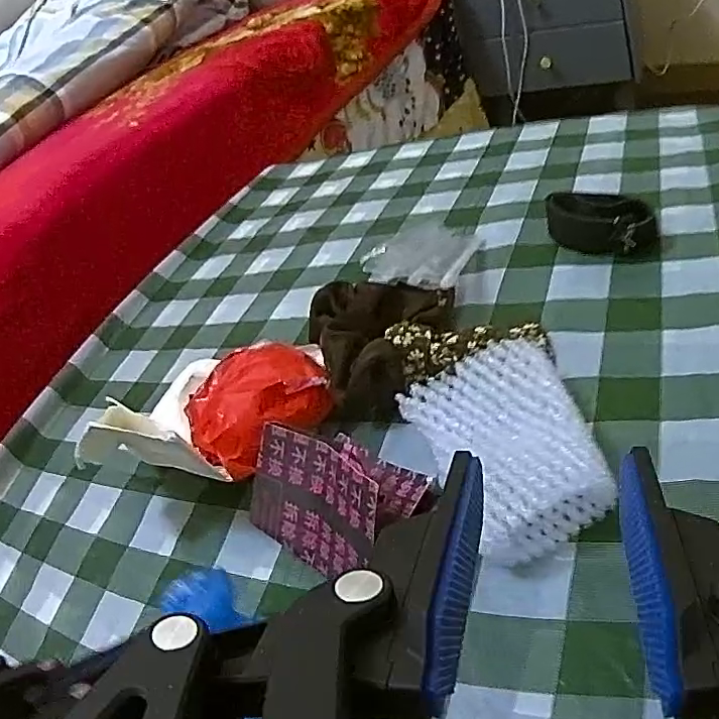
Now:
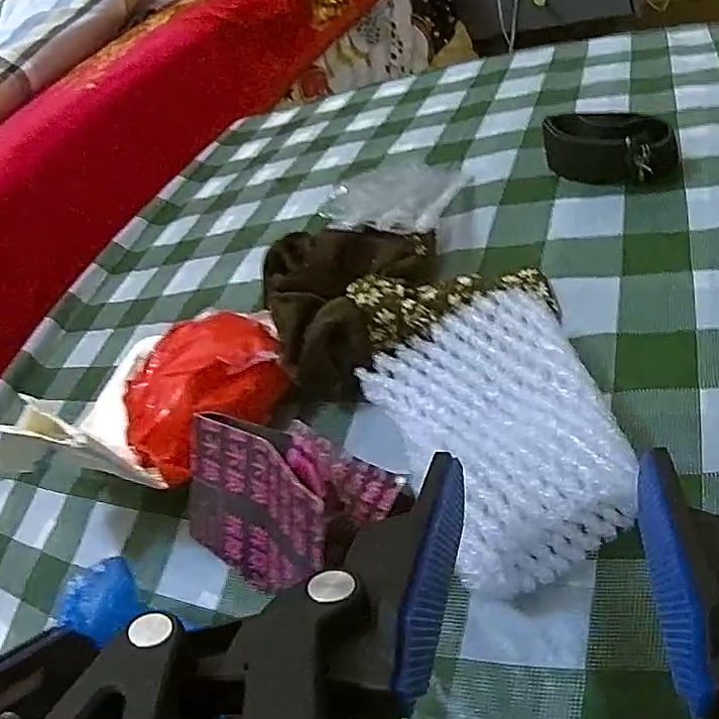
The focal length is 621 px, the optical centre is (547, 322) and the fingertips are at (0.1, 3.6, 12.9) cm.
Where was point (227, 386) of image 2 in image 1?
[285, 403]
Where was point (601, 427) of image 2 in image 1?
[583, 442]
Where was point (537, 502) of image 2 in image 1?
[534, 492]
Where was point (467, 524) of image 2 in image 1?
[484, 508]
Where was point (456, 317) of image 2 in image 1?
[474, 358]
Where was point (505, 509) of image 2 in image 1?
[511, 496]
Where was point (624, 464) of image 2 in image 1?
[600, 468]
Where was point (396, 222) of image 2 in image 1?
[424, 279]
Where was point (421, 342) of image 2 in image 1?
[446, 376]
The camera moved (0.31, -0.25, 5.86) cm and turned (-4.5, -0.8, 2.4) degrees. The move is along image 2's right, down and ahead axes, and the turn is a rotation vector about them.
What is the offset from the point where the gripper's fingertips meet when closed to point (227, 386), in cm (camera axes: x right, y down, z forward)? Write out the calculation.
Match in image 1: (285, 403)
Lens distortion: too large to triangulate
Depth by eye ≈ 19.3 cm
Right of the camera ≈ -11.0 cm
Down from the camera ≈ 2.2 cm
Offset = (right, down, depth) − fingertips = (-11.0, 2.2, 19.3) − (0.1, 3.6, 12.9) = (-11.1, -1.4, 6.4) cm
Between the fingers? no
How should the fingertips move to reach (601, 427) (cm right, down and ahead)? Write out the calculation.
Match in image 1: (583, 442)
Lens distortion: small
Without the rotation = (583, 442) rotated by (4.5, 0.8, -2.4) degrees = (595, 390)
Disparity in y = 390 − 427 = -37 px
Pixels from centre = 390 − 322 = 68 px
Depth = (focal length × move down − pixels from centre × move ahead) / disparity = (621 × (-0.25) − 68 × 5.86) / (-37) = (-155.25 − 398.48) / (-37) = -553.73 / (-37) = 15.0 cm
Right of the camera = (x − centre x) × depth / focal length = (601 − 547) × 15.0 / 621 = 1.3 cm
Down from the camera = (y − centre y) × depth / focal length = (427 − 322) × 15.0 / 621 = 2.5 cm
Offset = (right, down, depth) − fingertips = (1.3, 2.5, 15.0) − (0.1, 3.6, 12.9) = (1.2, -1.1, 2.1) cm
Between the fingers? no
